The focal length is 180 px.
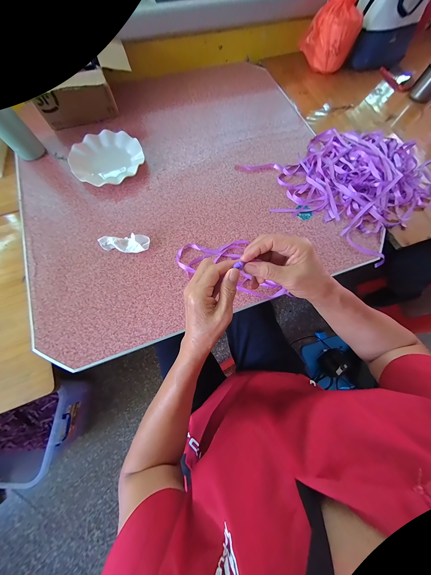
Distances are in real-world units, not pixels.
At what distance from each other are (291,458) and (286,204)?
501 mm

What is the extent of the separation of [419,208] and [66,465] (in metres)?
1.631

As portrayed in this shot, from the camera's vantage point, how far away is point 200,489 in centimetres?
19.2

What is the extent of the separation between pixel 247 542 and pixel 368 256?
0.523 meters

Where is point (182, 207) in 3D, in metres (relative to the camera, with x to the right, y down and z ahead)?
(-0.085, -0.204, 0.466)

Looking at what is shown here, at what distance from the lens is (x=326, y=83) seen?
2.088 feet

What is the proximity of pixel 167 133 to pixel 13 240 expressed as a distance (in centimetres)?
49.8

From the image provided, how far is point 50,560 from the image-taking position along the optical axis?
30.27 inches

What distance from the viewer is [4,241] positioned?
438 millimetres

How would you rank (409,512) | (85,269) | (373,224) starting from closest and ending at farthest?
(409,512) → (85,269) → (373,224)

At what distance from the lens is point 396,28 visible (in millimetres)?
591

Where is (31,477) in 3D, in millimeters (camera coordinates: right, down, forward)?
(-743, 766, 737)

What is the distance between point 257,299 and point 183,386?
0.227m

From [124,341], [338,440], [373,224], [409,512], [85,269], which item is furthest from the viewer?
[373,224]

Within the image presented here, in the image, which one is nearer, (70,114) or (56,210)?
(56,210)

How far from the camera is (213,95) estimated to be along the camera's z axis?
0.600m

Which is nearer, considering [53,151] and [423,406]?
[423,406]

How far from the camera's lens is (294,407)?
0.257 m

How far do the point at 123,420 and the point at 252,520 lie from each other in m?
1.044

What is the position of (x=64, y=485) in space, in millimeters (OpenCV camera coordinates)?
(-686, 901, 830)

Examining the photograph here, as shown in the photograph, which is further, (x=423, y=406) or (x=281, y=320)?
(x=281, y=320)

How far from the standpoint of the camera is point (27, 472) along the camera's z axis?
744mm

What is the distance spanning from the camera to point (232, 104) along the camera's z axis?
588 millimetres
